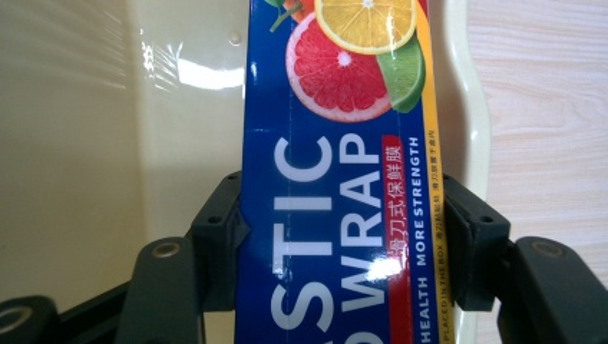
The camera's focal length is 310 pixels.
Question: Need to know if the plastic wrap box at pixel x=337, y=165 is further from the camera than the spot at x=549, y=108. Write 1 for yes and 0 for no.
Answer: 0

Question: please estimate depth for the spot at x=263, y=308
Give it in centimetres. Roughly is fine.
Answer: 8cm

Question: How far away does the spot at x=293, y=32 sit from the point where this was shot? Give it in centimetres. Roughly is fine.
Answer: 9cm

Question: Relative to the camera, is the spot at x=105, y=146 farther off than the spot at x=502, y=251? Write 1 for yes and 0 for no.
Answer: 1

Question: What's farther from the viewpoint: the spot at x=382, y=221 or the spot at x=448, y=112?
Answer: the spot at x=448, y=112

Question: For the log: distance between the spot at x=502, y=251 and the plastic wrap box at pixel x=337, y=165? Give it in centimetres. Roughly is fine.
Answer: 4cm

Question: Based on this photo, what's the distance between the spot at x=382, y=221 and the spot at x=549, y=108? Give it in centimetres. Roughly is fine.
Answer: 31cm

